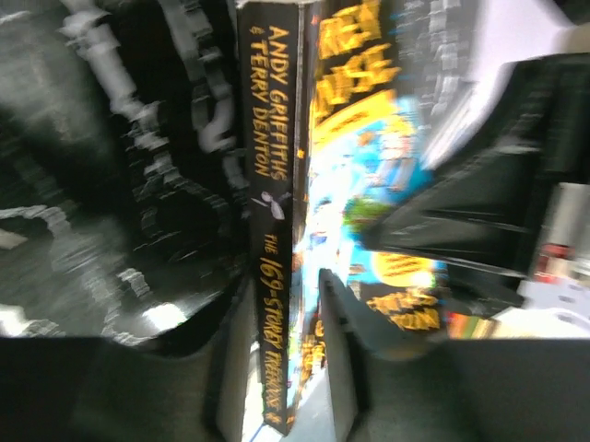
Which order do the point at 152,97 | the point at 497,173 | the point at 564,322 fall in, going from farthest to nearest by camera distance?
the point at 564,322 > the point at 497,173 > the point at 152,97

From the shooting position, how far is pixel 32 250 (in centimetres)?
13.4

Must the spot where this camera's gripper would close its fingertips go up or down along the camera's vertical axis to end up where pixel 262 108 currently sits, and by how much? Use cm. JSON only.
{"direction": "up", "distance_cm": 5.7}

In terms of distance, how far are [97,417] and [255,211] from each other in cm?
10.5

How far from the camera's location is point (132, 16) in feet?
0.438

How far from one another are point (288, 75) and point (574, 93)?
12.4 cm

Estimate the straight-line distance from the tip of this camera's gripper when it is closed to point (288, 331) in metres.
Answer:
0.026

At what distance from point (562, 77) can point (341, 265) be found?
4.99 inches

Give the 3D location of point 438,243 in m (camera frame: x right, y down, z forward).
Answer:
(0.076, 0.010, 0.193)

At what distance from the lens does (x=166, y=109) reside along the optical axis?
0.519 ft

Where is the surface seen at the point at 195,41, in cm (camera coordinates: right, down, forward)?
(-4.5, -8.1, 15.8)

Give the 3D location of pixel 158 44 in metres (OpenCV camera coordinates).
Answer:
(-0.056, -0.073, 0.145)

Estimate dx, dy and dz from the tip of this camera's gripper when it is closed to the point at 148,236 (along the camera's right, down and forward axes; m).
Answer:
(-0.070, -0.014, 0.025)

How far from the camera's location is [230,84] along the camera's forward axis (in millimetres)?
182

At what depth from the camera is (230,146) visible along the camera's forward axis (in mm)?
196

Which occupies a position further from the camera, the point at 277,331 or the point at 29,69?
the point at 277,331

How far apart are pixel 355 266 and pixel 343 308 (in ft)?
0.366

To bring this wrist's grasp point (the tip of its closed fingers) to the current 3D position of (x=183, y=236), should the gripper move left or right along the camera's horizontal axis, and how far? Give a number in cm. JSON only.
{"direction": "left", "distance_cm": 5.8}

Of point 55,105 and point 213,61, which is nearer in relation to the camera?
point 55,105

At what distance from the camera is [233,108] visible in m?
0.189

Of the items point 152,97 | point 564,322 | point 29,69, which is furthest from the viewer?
point 564,322

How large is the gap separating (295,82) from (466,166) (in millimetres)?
106

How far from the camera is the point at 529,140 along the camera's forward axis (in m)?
0.160

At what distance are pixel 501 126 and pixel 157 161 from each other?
0.159 m

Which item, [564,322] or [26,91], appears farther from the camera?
[564,322]

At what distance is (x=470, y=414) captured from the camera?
0.030 metres

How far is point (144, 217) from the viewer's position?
16.9 cm
